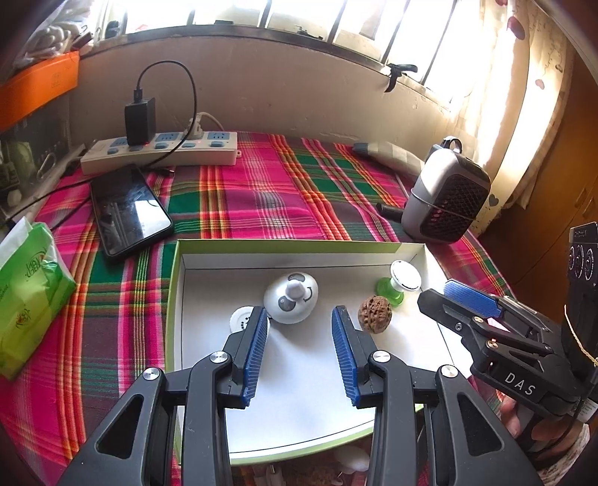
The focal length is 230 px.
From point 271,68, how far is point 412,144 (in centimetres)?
43.1

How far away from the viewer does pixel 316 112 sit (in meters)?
0.43

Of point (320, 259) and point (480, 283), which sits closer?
point (320, 259)

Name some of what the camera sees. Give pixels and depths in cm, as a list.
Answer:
- white box lid (299, 246): 18.5 cm
- walnut (375, 312): 16.7 cm
- white dome knob (290, 301): 16.1 cm

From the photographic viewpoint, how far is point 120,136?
1.029 ft

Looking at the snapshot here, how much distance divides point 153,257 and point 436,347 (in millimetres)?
279

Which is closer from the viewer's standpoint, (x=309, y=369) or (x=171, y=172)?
(x=309, y=369)

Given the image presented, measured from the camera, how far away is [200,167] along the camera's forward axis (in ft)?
0.91

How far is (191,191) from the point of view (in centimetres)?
23.9

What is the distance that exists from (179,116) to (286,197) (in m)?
0.30

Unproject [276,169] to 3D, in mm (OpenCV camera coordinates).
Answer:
(-33, -124, 320)

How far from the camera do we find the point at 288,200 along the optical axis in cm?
27.1

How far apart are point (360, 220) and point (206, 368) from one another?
257mm

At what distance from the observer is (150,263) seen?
169 mm

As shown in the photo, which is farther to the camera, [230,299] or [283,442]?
[230,299]

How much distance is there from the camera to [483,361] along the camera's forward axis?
77 mm

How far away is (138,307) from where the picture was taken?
0.14 m

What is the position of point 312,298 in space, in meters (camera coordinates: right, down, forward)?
(0.010, 0.032, 0.166)
